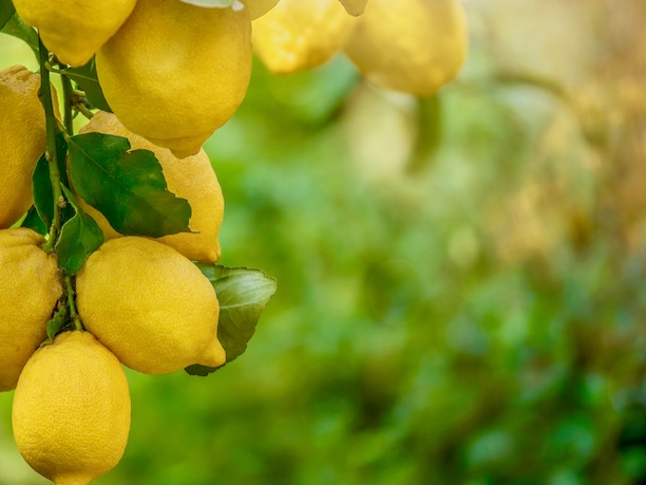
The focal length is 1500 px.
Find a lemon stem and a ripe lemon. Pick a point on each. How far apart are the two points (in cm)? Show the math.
Lemon stem: pixel (51, 150), depth ≈ 68.4 cm
Ripe lemon: pixel (176, 67), depth ≈ 62.6 cm
Difference across the image ≈ 6.5 cm
Depth difference = 68.4 − 62.6 = 5.8 cm
Total distance = √(difference across the image² + depth difference²) = √(6.5² + 5.8²) = 8.7 cm
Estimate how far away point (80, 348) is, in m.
0.648
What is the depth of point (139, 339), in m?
0.658
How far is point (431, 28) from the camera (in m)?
0.865
